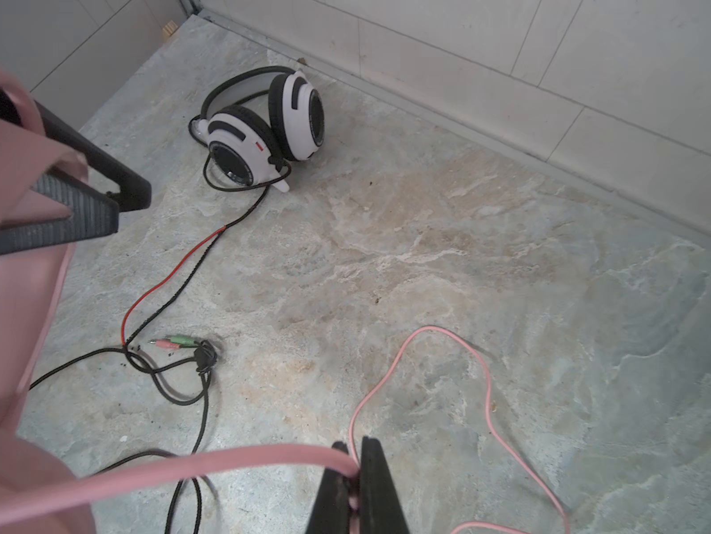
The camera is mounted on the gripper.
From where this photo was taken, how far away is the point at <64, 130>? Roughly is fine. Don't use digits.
Sixteen centimetres.
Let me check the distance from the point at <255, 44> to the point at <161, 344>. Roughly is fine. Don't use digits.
Fifty-one centimetres.
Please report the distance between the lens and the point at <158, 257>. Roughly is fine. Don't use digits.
Forty-three centimetres.
